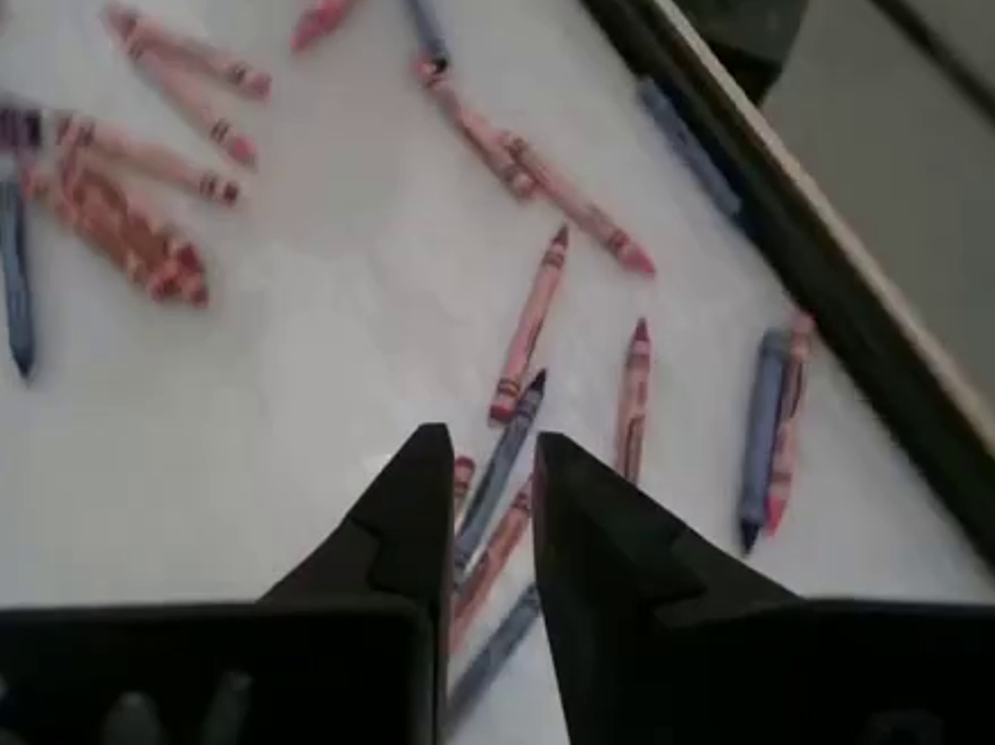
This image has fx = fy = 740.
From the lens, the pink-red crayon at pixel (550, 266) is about 30 cm away.
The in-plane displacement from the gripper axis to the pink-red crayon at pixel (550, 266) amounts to 4 cm to the right and 2 cm down.
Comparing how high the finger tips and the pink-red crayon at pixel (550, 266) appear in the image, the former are lower.
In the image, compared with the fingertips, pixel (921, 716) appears lower.
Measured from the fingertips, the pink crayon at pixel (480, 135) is 24 cm away.
